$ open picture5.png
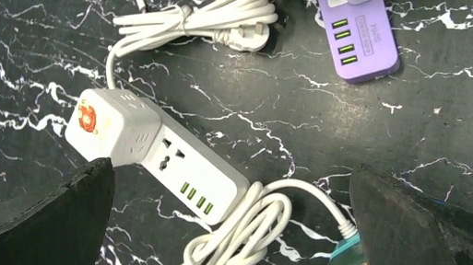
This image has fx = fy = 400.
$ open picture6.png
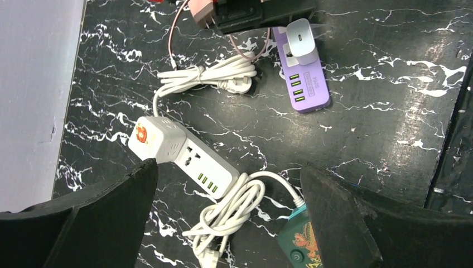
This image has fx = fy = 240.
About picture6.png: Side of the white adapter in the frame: left.
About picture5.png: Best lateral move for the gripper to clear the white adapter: right.
